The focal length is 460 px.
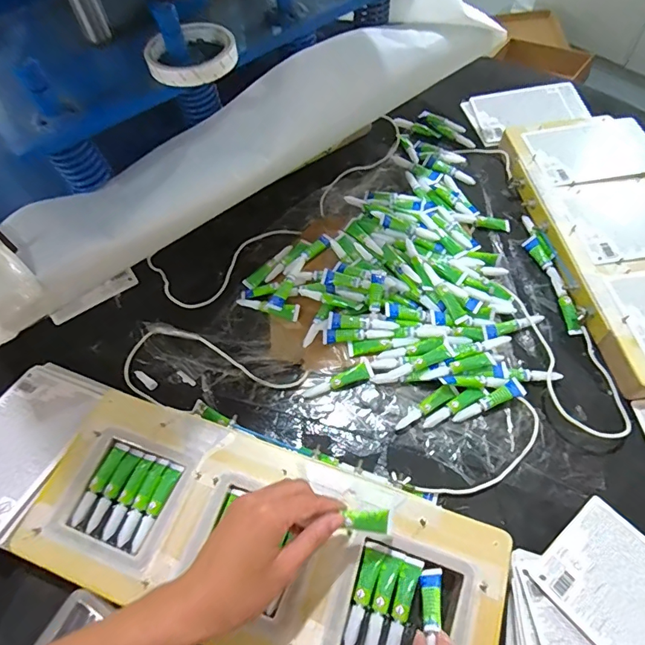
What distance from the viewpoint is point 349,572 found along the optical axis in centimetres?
39.1

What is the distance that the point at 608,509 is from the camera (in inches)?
17.18

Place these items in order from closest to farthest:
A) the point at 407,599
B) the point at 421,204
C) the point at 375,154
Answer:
1. the point at 407,599
2. the point at 421,204
3. the point at 375,154

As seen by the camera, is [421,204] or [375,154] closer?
[421,204]

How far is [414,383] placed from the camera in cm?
51.0

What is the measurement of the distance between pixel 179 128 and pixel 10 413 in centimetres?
36.0

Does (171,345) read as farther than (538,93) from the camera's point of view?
No

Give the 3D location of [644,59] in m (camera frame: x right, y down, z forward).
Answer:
(1.384, -1.130, 1.958)

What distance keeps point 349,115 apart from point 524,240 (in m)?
0.285

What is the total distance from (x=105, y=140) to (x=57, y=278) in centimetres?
14.3

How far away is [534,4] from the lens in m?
2.163

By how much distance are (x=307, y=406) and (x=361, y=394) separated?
0.206ft

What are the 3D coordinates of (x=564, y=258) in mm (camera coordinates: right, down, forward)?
(300, -80, 566)

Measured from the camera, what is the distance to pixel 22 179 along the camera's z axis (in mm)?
479

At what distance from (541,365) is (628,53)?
7.097 ft

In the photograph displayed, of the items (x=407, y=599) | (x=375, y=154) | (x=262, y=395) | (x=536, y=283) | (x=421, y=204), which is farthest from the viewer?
(x=375, y=154)

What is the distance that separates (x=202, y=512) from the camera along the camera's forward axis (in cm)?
42.4

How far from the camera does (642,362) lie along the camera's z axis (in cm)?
47.9

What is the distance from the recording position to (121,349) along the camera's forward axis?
557mm

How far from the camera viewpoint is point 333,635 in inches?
14.41

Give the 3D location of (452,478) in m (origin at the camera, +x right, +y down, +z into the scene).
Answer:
(0.131, 0.158, 0.462)

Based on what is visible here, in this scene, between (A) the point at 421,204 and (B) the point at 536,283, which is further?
(A) the point at 421,204

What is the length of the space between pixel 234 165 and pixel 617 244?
463 mm
